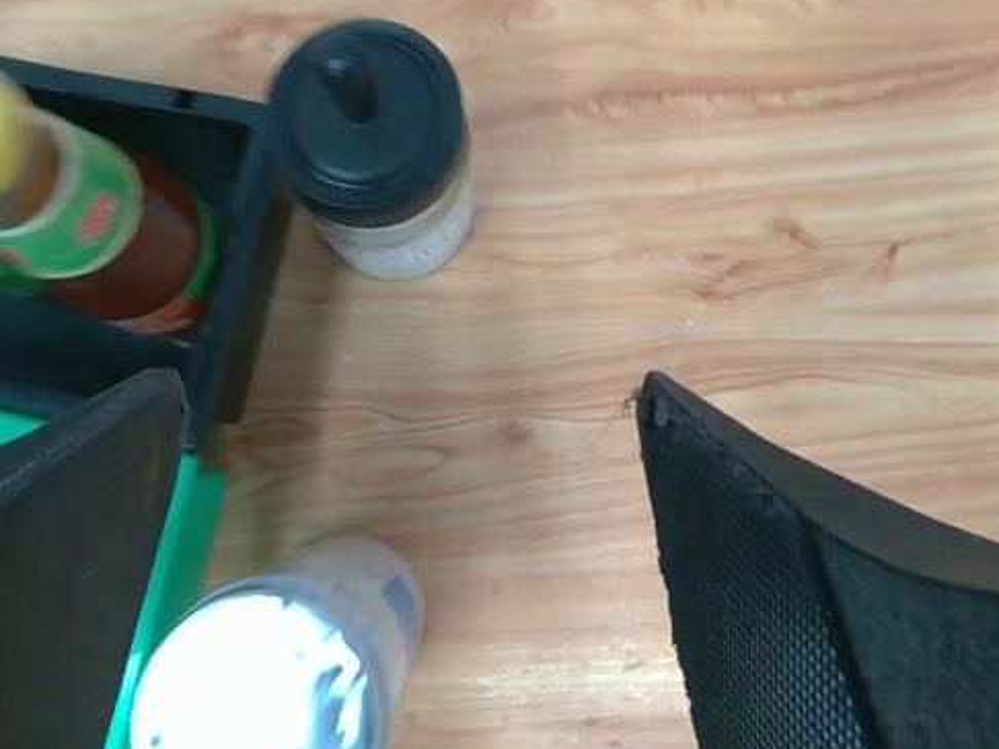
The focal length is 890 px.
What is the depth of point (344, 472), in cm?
35.6
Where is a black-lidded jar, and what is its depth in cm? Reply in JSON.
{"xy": [368, 91], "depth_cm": 24.4}
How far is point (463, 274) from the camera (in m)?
0.37
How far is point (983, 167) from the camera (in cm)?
36.5
